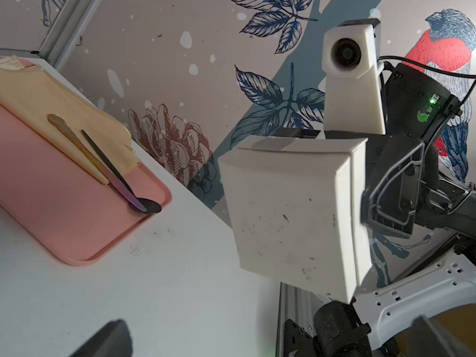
range to the pink tray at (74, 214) from gripper tips: 42cm
